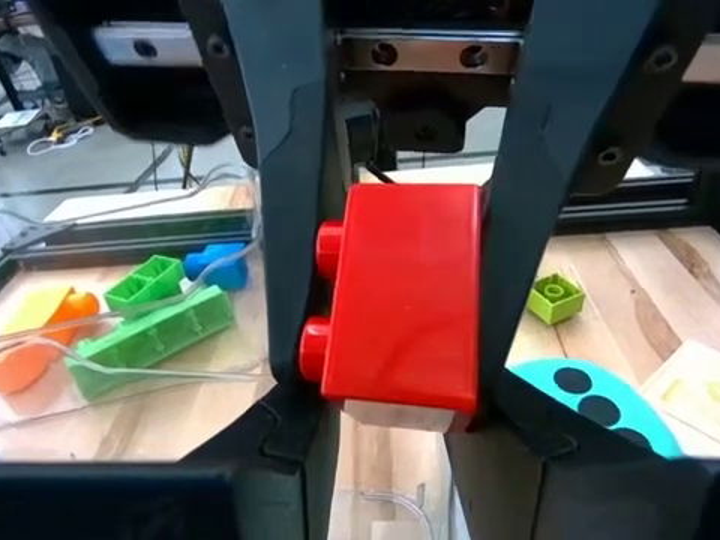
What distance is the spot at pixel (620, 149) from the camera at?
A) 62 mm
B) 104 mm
B) 104 mm
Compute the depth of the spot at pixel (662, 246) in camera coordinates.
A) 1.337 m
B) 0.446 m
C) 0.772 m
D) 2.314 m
B) 0.446 m
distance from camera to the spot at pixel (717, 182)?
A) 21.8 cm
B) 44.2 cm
B) 44.2 cm
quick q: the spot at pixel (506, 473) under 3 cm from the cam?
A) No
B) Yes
A) No
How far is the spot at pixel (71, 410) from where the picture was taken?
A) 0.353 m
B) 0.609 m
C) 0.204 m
A) 0.353 m
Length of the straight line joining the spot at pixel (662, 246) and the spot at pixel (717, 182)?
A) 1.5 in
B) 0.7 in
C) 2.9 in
C) 2.9 in
